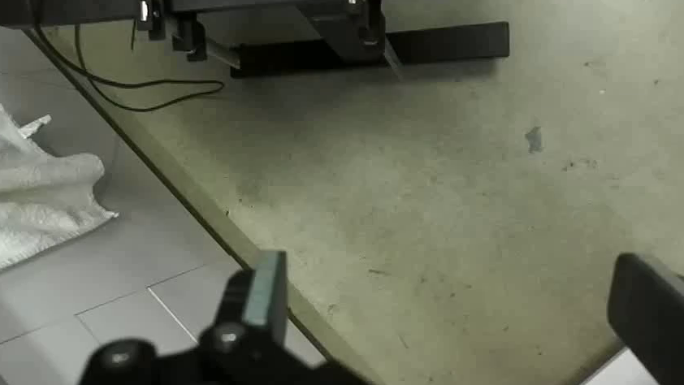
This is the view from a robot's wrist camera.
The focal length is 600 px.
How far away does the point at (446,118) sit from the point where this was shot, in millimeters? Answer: 1343 mm
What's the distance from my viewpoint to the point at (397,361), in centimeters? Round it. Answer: 139 cm
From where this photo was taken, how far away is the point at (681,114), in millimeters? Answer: 1210 mm
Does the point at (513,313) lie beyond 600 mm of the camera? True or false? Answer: true
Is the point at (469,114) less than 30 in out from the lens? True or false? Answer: false
